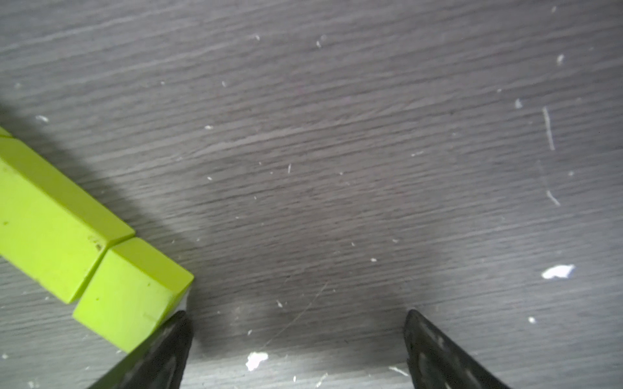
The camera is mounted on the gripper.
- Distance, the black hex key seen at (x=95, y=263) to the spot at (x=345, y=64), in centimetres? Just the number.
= Can't see any black hex key.
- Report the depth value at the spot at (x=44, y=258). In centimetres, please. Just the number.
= 7.9
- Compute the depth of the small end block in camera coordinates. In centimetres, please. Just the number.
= 7.8
